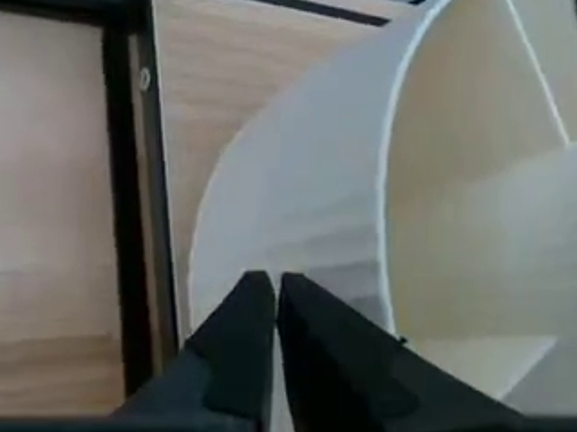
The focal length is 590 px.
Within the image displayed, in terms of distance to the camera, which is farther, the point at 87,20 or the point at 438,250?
the point at 87,20

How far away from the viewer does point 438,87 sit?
0.572ft

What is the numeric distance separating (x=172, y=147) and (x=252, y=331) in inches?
5.46

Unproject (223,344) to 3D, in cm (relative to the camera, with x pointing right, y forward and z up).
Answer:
(-0.8, 7.5, -1.6)

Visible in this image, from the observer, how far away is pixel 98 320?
0.702ft

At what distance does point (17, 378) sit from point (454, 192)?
16.0 cm

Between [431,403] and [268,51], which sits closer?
[431,403]

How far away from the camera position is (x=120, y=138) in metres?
0.232

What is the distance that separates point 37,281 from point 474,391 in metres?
0.176

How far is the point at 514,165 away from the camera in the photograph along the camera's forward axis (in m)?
0.185

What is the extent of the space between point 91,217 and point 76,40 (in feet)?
0.237

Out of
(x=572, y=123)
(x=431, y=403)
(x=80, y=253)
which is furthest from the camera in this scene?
(x=80, y=253)

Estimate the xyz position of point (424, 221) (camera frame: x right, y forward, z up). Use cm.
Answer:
(4.4, 19.7, -0.2)

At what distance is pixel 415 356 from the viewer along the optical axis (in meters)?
0.074

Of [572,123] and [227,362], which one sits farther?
[572,123]

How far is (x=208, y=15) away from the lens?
0.226 meters

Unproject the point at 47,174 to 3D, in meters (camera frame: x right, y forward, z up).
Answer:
(-0.090, 0.211, 0.016)

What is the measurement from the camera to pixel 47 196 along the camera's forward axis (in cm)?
21.0

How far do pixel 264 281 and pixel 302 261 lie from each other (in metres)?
0.018

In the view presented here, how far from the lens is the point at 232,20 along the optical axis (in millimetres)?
233

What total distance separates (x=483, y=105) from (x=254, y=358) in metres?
0.133

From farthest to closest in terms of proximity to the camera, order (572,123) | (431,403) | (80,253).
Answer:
(80,253) > (572,123) > (431,403)

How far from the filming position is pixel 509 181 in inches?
7.27
